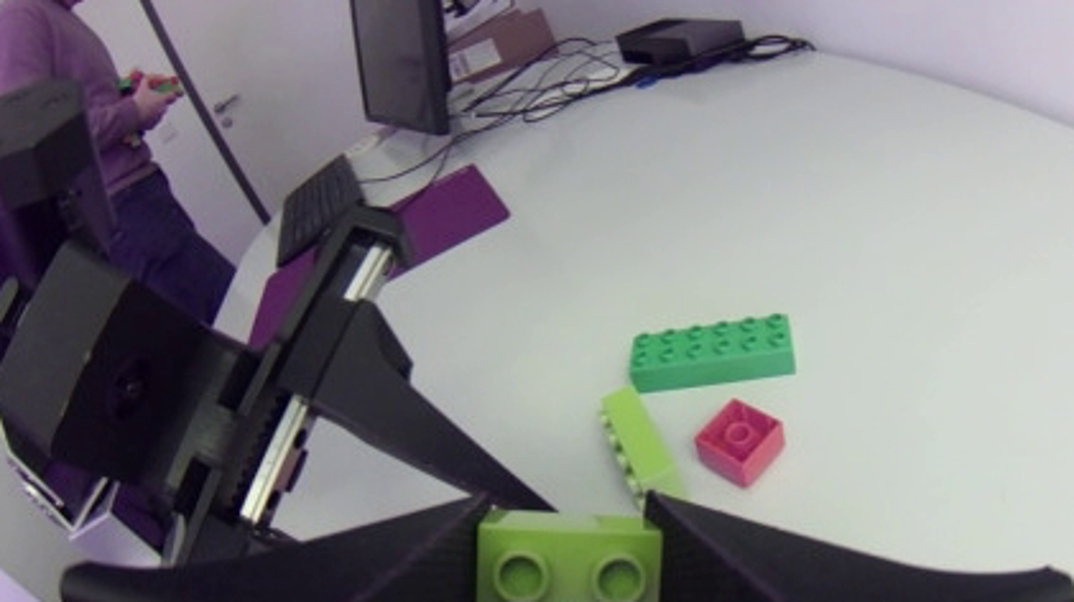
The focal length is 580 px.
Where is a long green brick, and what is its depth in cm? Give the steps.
Location: (715, 350)
Endpoints: (629, 365), (791, 343)
Apparent size = √((791 − 629)² + (365 − 343)²) = 163 px
True size ≈ 9.3 cm
Depth = focal length × true size / apparent size = 580 × 9.3 / 163 = 33.1 cm
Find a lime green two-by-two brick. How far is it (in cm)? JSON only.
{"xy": [570, 575], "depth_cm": 9.6}
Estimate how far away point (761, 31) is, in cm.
85.4
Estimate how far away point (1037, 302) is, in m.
0.275
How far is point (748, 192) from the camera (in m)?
0.477
